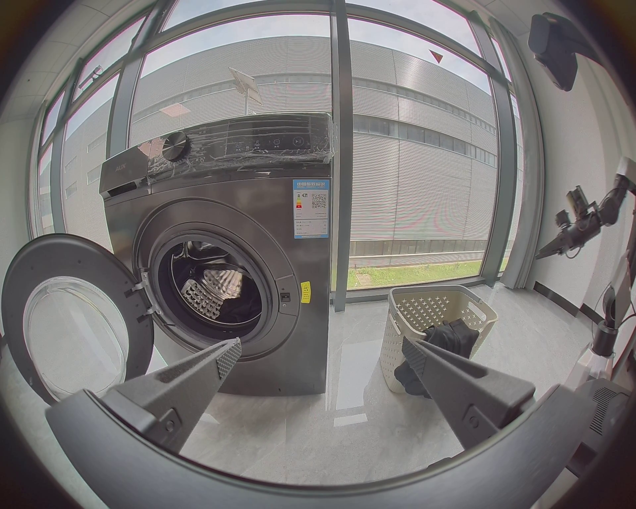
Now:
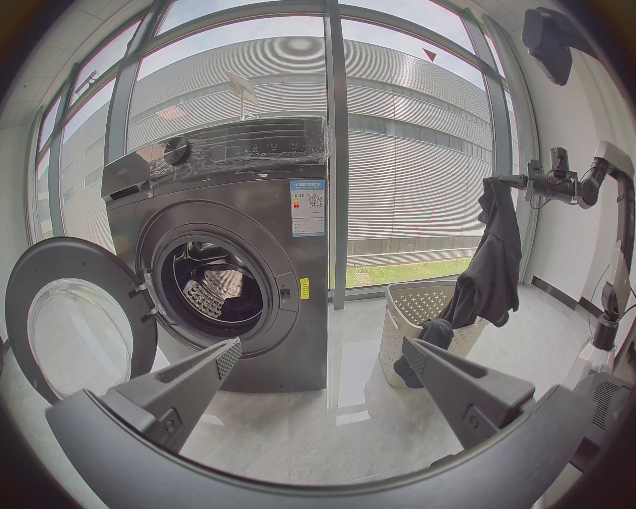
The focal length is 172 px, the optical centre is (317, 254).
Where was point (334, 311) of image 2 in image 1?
[334, 314]
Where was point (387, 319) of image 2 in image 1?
[389, 324]
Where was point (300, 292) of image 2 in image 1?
[301, 296]
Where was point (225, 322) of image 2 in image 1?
[223, 323]
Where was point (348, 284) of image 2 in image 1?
[349, 286]
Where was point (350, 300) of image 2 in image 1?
[352, 302]
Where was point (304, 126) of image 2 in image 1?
[308, 122]
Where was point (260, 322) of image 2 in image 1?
[259, 325]
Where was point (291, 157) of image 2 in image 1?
[294, 155]
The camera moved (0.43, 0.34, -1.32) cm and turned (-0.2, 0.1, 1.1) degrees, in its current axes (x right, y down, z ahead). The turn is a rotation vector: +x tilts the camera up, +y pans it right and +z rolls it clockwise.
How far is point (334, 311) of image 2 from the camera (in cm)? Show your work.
Same point in image 1: (334, 314)
Lens distortion: small
Without the rotation = (334, 314) rotated by (0.2, -0.1, -1.1) degrees = (335, 313)
Parallax in y = 313 - 311 = 2 px, too small to triangulate
Depth by eye ~ 103.5 cm
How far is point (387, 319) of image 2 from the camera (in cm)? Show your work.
Same point in image 1: (389, 324)
Lens distortion: too large to triangulate
Depth by eye ~ 60.7 cm
